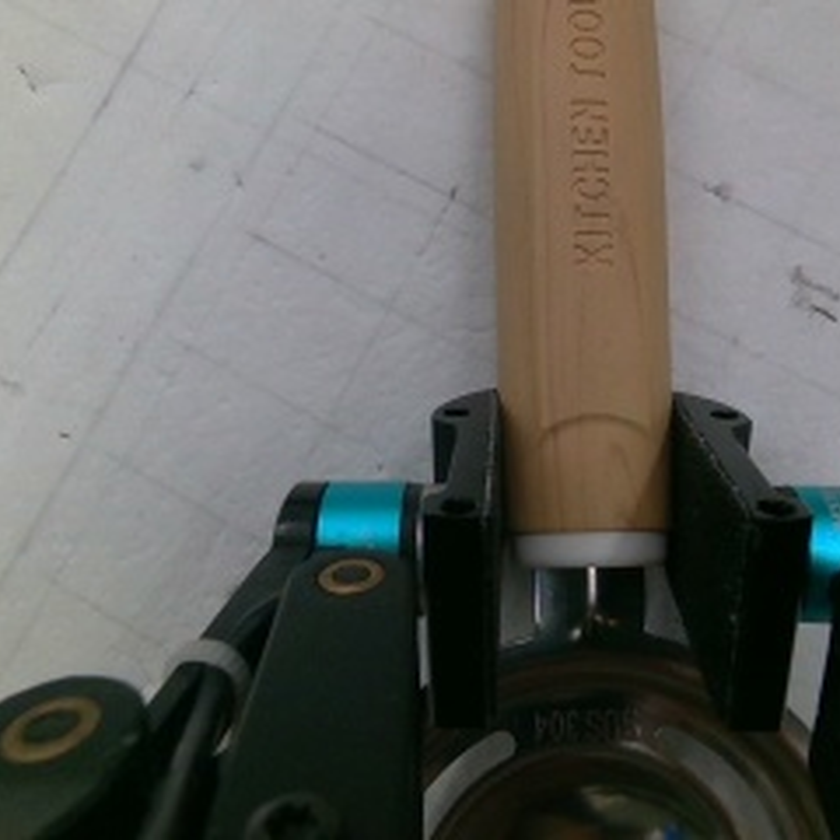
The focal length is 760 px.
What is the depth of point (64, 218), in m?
0.115
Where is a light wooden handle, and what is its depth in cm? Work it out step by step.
Pixel: (582, 225)
Edges: (499, 271), (667, 267)
Size in the image = sqrt((667 - 499)^2 + (271 - 267)^2) = 168 px
Physical size ≈ 2.0 cm
Depth = focal length * physical size / size in the image = 760 * 2.0 / 168 = 9.0 cm
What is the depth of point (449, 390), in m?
0.112
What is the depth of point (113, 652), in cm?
10.9
